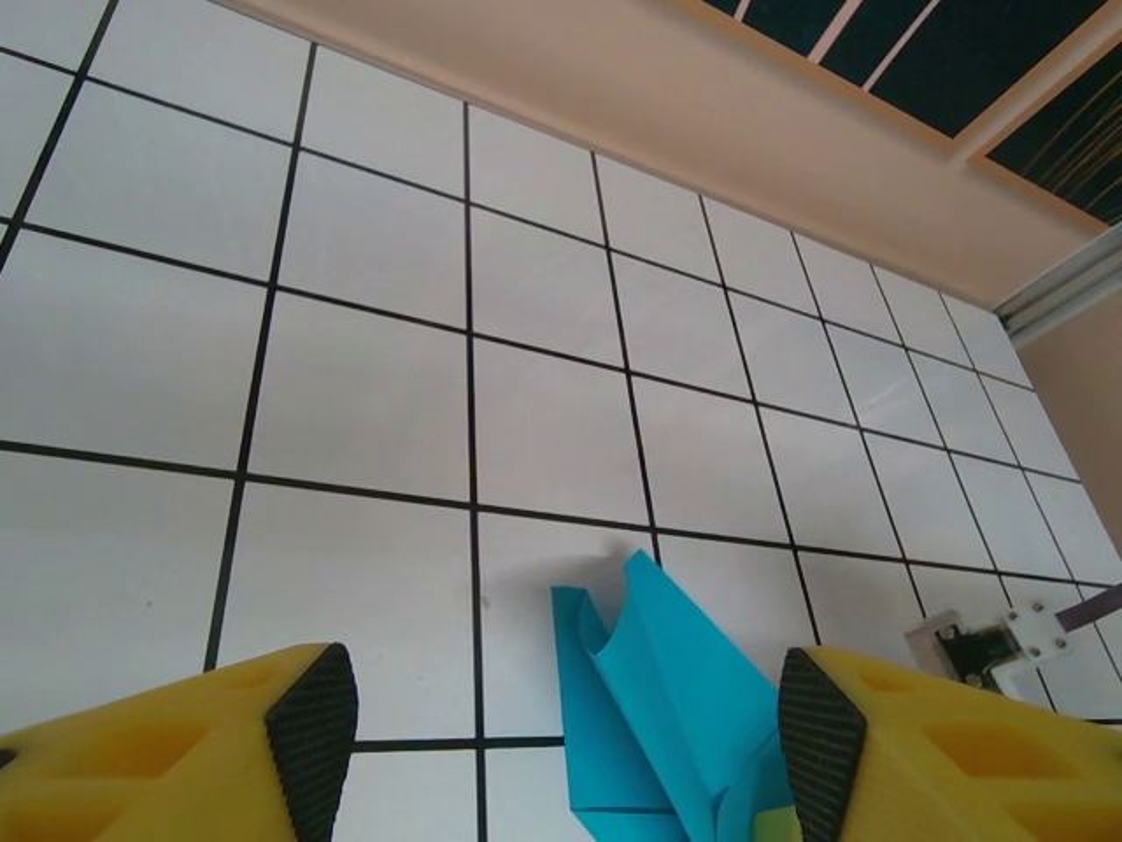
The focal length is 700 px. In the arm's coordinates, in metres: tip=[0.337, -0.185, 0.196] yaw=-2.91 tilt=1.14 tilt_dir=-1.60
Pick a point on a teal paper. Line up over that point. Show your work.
Teal paper: pixel (668, 711)
Where the gripper would land: (293, 810)
Error right in the picture ~ 0.147 m
Error up in the picture ~ 0.044 m
Picture right, in the arm's axes = (cos(yaw), sin(yaw)) = (cos(-2.91), sin(-2.91)) = (-0.973, -0.230)
Picture up, in the arm's axes = (-sin(yaw), cos(yaw)) = (0.230, -0.973)
Move = error right * picture right + error up * picture up = 0.147 * (-0.973, -0.230) + 0.044 * (0.230, -0.973) = (-0.133, -0.077) m
Goal = tip + move = (0.337, -0.185) + (-0.133, -0.077) = (0.204, -0.262) m
Distance to move = sqrt((-0.133)**2 + (-0.077)**2) = 0.154 m
Lined up before moving (within 0.02 m)? 0.154 >= 0.02, so no
